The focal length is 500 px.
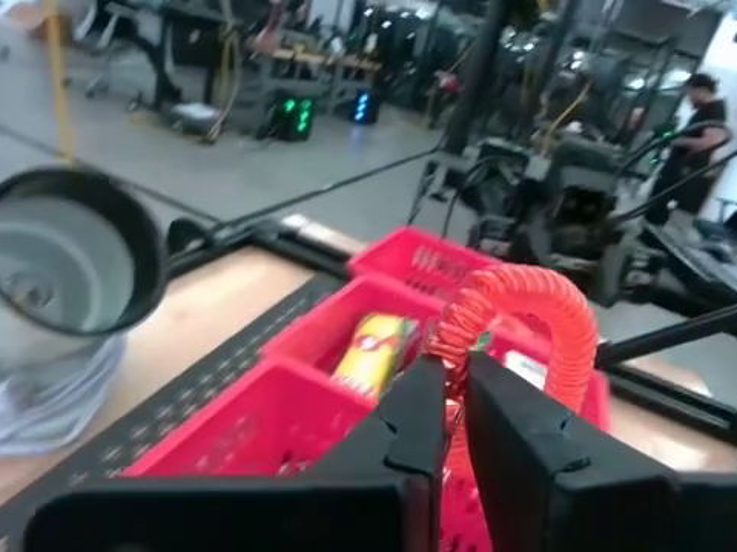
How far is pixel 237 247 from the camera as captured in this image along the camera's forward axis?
74.6cm

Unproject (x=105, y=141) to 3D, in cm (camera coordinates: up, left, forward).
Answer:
(101.6, 198.3, 392.0)

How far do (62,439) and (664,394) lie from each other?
2.256 ft

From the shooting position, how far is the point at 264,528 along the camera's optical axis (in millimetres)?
36

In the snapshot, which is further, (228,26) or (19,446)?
(228,26)

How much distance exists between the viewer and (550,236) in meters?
0.467

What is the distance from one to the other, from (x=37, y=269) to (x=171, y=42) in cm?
516.6

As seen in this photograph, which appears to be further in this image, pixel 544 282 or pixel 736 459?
pixel 736 459

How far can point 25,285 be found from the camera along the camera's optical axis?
0.377 m

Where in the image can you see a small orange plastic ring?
[527,307]

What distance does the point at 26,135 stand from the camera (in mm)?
3557

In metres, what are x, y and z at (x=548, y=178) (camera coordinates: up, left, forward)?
(0.105, -0.194, 0.521)

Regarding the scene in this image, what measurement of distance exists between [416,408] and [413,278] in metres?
0.339

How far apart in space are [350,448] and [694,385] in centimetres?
81.8

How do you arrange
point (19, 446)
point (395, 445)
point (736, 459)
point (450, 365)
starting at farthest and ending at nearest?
point (736, 459) > point (19, 446) > point (450, 365) > point (395, 445)

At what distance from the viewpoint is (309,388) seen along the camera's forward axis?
20.7 cm

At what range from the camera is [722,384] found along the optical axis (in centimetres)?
71.0

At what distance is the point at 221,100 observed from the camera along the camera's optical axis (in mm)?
4970
